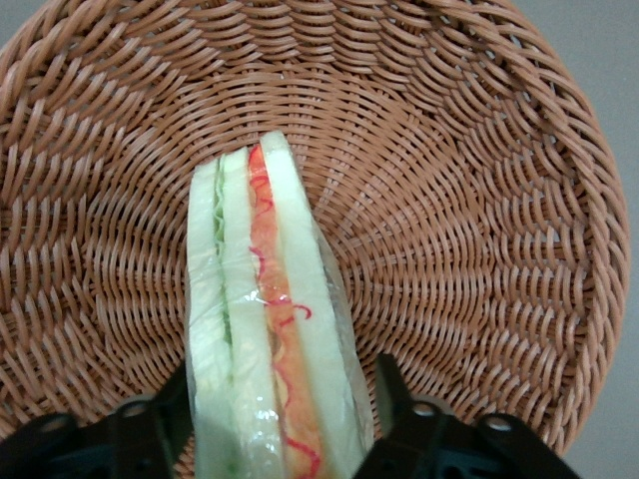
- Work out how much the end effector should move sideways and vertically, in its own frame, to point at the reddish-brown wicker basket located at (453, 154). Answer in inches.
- 3.1 inches right; 3.6 inches up
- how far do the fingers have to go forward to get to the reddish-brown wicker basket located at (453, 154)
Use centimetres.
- about 4.8 centimetres
